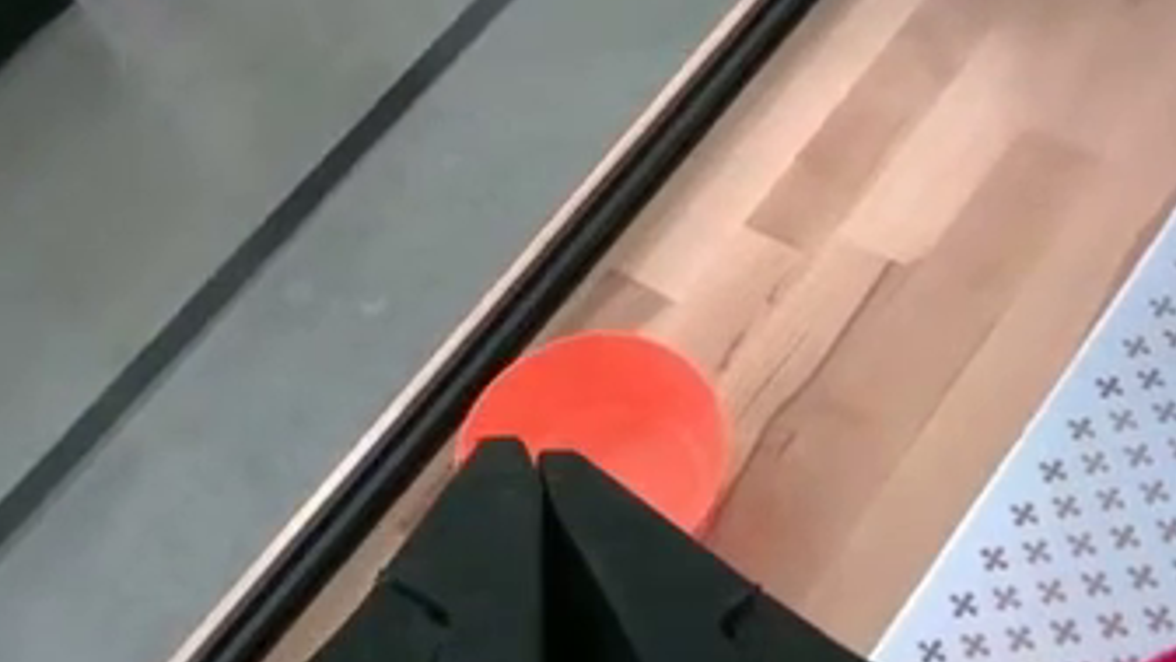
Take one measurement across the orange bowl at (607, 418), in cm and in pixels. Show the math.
Real size ≈ 11.2 cm
Opposite edges: (496, 379), (733, 454)
Apparent size = √((733 - 496)² + (454 - 379)²) = 249 px
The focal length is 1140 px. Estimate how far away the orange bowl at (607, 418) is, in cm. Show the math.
Distance from the camera = focal length · real size / apparent size = 1140 · 11.2 / 249 = 51.3 cm
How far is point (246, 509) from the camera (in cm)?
165.4
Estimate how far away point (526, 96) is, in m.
1.96
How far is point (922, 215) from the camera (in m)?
0.54
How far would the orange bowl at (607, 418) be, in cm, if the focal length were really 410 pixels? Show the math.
Distance from the camera = focal length · real size / apparent size = 410 · 11.2 / 249 = 18.4 cm
